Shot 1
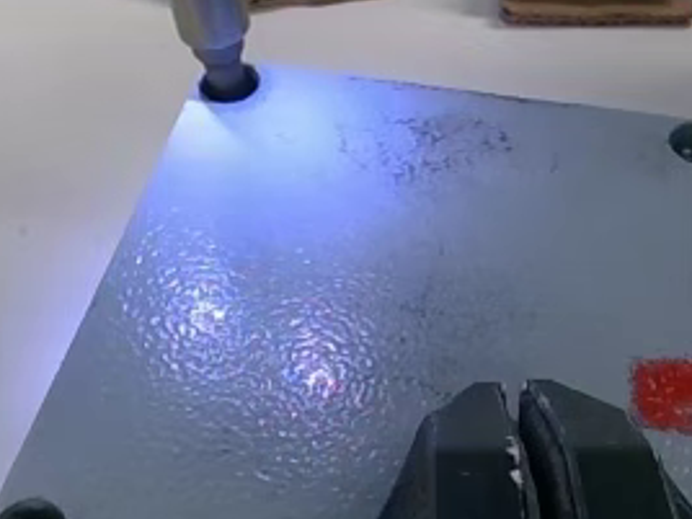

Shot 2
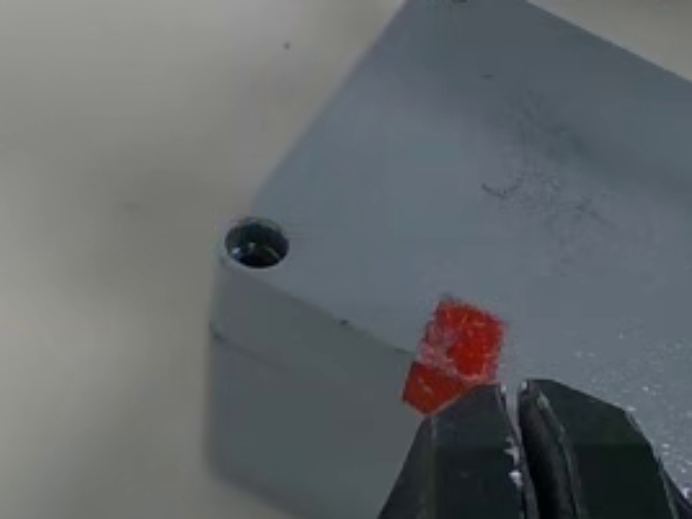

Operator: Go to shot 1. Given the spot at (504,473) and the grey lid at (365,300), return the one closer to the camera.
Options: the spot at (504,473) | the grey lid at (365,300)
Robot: the spot at (504,473)
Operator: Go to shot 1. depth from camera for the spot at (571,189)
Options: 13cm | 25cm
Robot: 13cm
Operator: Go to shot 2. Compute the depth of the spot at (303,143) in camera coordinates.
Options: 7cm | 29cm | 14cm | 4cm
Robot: 14cm
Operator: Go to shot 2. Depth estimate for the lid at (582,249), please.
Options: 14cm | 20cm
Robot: 14cm
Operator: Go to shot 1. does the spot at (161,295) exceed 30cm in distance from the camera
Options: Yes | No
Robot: No
